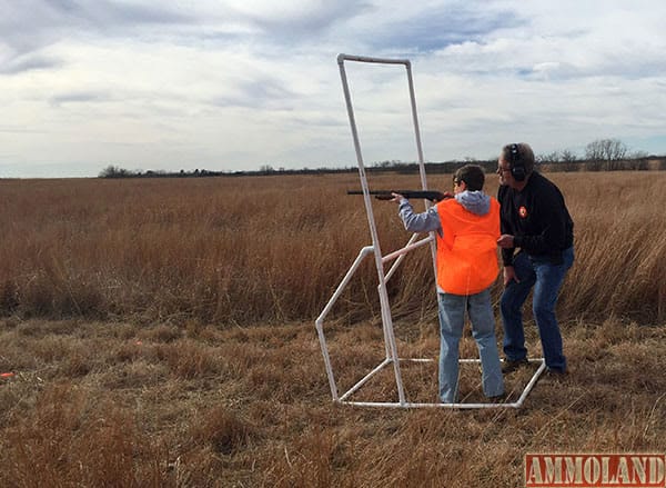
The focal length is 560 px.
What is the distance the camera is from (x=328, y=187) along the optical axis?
84.3 ft

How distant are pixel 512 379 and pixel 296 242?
3595mm

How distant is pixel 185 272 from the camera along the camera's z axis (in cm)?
694

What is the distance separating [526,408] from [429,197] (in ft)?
5.08

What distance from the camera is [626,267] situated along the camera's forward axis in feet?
19.2

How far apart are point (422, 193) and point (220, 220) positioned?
1004cm

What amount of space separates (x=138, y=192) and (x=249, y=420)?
2510 cm

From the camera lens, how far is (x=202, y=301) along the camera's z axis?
6.32m

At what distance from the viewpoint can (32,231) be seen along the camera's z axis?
33.1 ft

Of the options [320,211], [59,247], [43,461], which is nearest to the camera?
[43,461]

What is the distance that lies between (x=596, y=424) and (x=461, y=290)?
1.13 metres

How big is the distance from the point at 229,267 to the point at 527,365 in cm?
362

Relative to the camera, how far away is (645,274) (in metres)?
5.67

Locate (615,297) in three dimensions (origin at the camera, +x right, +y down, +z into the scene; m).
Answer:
(2.84, 0.54, 5.62)

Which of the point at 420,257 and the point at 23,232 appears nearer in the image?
the point at 420,257

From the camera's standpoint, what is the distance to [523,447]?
320cm

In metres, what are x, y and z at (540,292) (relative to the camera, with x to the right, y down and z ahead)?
(1.47, 0.35, 3.98)

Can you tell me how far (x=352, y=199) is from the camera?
51.3 ft

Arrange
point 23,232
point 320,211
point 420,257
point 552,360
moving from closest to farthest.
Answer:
point 552,360 → point 420,257 → point 23,232 → point 320,211

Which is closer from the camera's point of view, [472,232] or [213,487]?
[213,487]

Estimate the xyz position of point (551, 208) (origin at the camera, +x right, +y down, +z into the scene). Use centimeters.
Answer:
(150, -24, 385)

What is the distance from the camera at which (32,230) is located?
10.4 meters

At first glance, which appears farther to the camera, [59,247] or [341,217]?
[341,217]
